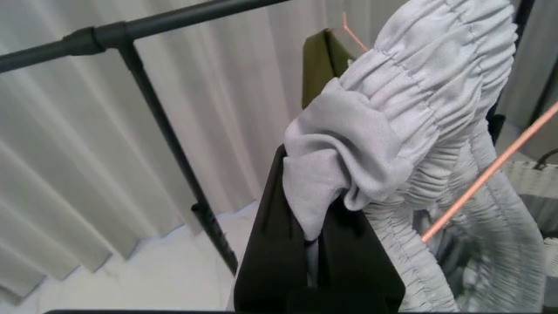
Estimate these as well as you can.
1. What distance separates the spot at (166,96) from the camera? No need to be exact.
around 111 cm
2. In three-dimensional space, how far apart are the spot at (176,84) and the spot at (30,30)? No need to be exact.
around 44 cm
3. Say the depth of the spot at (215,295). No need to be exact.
around 125 cm
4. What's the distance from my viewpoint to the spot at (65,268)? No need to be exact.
around 146 cm
